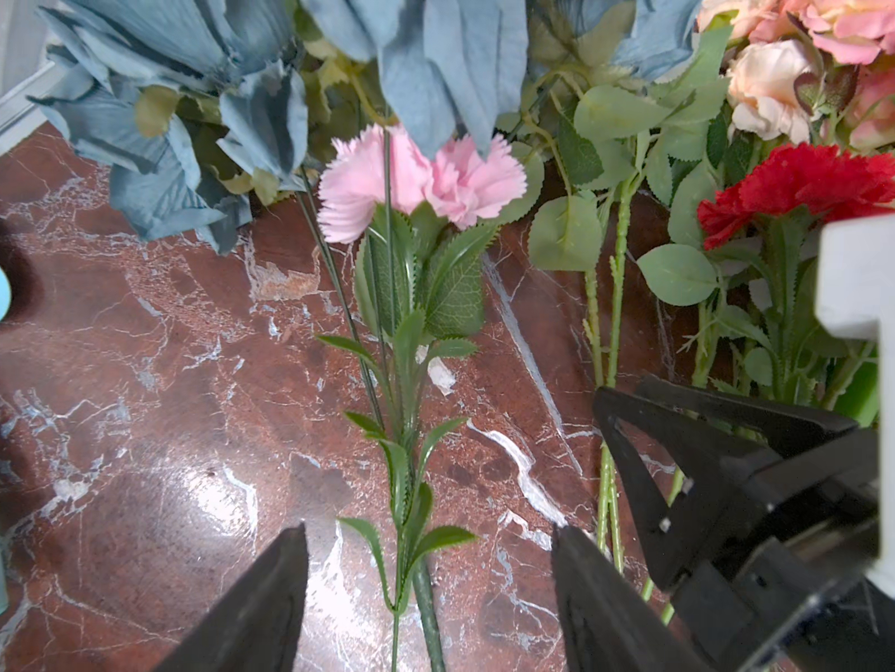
1. Give the fingertip-relative position of the pink carnation @ (x=419, y=181), gripper frame. Answer in centimetres. No need to be exact.
Left by 0 cm / up by 7 cm / forward by 7 cm
